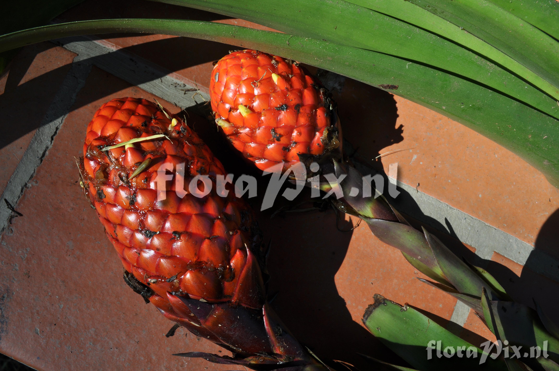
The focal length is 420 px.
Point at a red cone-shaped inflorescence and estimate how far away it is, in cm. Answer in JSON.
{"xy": [271, 108], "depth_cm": 22.4}
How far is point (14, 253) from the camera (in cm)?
27.3
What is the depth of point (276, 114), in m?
0.224
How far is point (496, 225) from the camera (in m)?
0.293
